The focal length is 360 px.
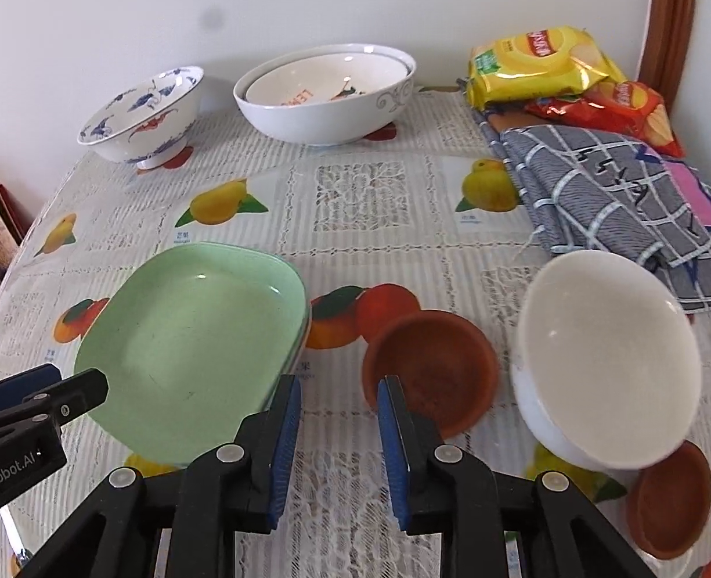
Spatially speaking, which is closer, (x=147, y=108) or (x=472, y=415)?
(x=472, y=415)

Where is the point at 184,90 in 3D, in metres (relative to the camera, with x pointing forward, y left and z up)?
(0.394, 0.230, 0.274)

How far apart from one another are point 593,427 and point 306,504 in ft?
0.577

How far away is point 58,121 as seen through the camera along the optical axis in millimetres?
419

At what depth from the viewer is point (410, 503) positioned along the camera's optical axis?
6.6cm

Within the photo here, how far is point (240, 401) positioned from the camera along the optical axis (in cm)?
19.0

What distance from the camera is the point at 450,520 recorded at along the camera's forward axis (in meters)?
0.062

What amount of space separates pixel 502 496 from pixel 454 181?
276 mm

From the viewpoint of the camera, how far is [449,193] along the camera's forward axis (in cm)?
29.0

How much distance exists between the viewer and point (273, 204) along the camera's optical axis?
0.302 meters

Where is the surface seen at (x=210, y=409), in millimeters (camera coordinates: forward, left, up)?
(189, 84, -71)

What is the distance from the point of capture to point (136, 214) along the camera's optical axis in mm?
327

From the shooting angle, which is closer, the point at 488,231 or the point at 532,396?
the point at 532,396

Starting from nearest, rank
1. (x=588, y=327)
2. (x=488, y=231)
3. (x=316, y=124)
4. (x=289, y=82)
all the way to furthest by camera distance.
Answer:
(x=588, y=327), (x=488, y=231), (x=316, y=124), (x=289, y=82)

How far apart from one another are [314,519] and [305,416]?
6.1cm

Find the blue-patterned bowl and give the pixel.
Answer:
[140,117]

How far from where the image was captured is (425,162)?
315 mm

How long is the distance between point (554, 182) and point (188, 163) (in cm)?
37.6
